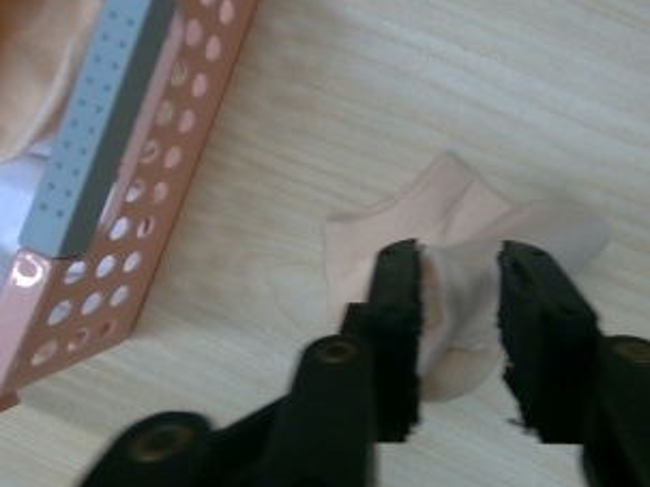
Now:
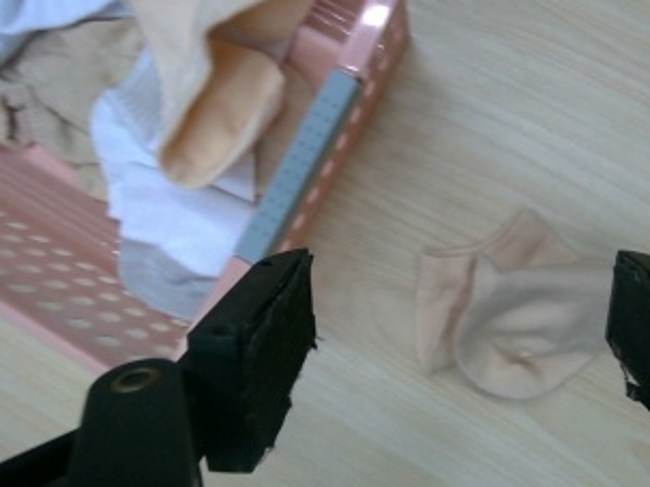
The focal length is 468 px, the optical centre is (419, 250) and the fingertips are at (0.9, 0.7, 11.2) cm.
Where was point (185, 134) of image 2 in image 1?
out of view
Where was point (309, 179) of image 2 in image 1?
[134, 133]
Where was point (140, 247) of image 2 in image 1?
out of view
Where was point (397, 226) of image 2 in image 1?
[293, 186]
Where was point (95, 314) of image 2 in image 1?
out of view
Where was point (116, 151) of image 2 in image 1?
out of view
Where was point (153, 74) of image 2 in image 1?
out of view
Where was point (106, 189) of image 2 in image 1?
out of view
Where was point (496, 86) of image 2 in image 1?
out of view
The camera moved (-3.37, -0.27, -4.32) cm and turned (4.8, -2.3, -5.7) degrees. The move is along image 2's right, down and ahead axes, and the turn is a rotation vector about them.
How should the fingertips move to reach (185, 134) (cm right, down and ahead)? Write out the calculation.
Match in image 1: out of view, so can't triangulate
Depth by eye ≈ 21.7 cm
Right of the camera ≈ -11.0 cm
Down from the camera ≈ -5.4 cm
Offset = (right, down, depth) − fingertips = (-11.0, -5.4, 21.7) − (0.9, 0.7, 11.2) = (-11.9, -6.1, 10.5) cm
If I closed now, would that point be between the fingertips? no
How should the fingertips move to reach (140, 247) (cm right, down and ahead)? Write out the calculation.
Match in image 1: out of view, so can't triangulate
Depth by eye ≈ 25.0 cm
Right of the camera = (x − centre x) × depth ÷ focal length = (140 − 419) × 25.0 ÷ 468 = -14.9 cm
Down from the camera = (y − centre y) × depth ÷ focal length = (247 − 250) × 25.0 ÷ 468 = -0.2 cm
Offset = (right, down, depth) − fingertips = (-14.9, -0.2, 25.0) − (0.9, 0.7, 11.2) = (-15.8, -0.9, 13.8) cm
If I closed now, would that point be between the fingertips? no
